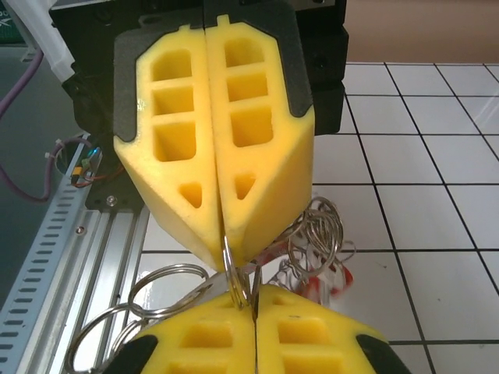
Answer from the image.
**Question:** The gripper tips — how far from the red-tagged key at (331, 279) (inches)? No need to be exact.
**Answer:** Roughly 11 inches.

